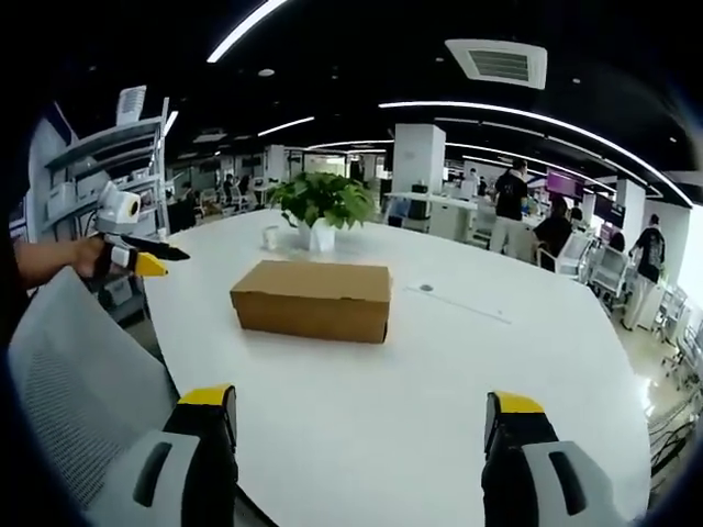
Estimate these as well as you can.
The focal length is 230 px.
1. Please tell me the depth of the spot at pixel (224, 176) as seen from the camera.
516.6 cm
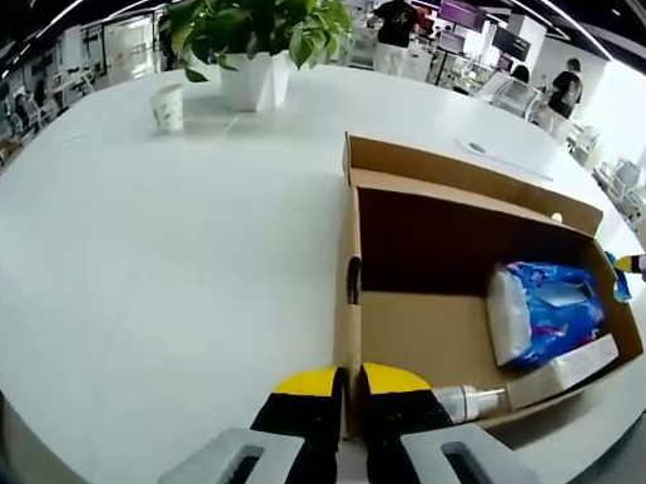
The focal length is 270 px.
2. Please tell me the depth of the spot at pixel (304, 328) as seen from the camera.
20.2 cm
